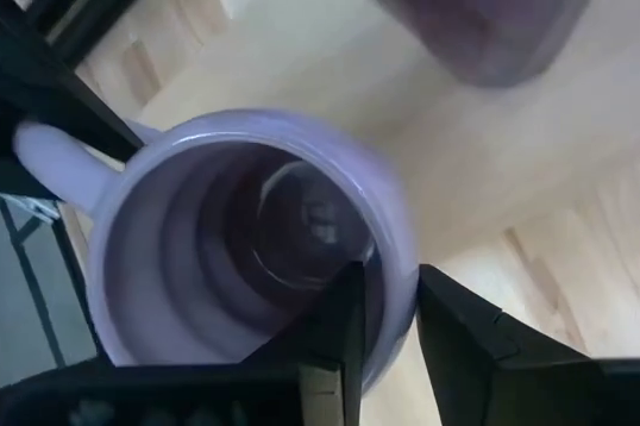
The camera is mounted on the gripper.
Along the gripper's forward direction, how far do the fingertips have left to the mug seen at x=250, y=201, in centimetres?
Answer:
Still 3.4 centimetres.
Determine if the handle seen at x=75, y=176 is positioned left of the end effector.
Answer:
yes
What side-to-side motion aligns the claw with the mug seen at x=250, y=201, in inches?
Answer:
About 2.0 inches to the left, I think.
